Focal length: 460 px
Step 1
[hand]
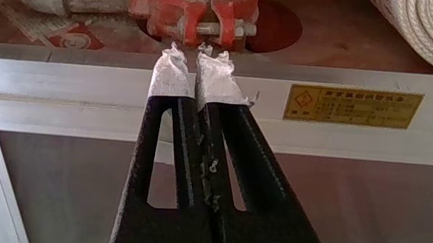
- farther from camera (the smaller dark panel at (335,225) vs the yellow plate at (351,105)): The smaller dark panel.
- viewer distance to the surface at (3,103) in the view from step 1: 34.7 cm.
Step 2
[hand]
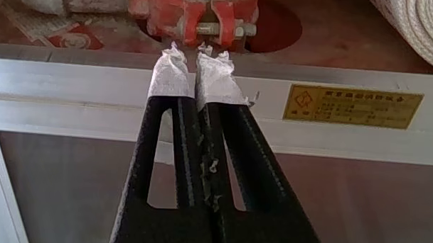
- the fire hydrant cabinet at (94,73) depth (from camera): 32.9 cm.
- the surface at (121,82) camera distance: 33.4 cm.
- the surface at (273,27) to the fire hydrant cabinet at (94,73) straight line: 16.4 cm.
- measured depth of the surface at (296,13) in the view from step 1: 42.6 cm.
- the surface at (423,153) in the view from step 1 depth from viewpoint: 37.9 cm.
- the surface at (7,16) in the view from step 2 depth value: 37.8 cm.
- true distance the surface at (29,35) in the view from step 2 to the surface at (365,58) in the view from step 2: 27.1 cm.
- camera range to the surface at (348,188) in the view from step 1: 41.4 cm.
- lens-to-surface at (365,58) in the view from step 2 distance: 37.2 cm.
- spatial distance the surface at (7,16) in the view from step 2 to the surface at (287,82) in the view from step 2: 24.4 cm.
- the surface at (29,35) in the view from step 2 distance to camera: 36.5 cm.
